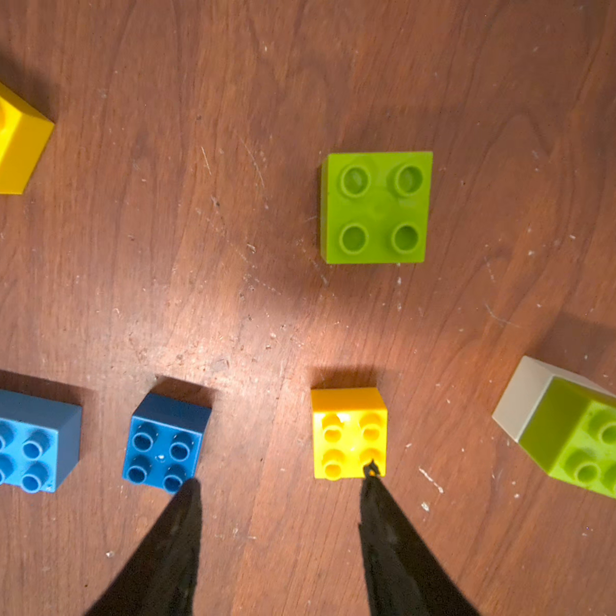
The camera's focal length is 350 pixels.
(1) In which direction, rightward or leftward from the camera, would a sideways sweep of the small square blue four-stud brick @ (169, 422) bring it into contact with the lime green lego brick @ (374, 187)? Format: JSON
Solution: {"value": "rightward"}
(2) To stack the small square blue four-stud brick @ (169, 422) on top of the lime green lego brick @ (374, 187), which way across the picture must the small square blue four-stud brick @ (169, 422) be moved, left or right? Format: JSON
Solution: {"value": "right"}
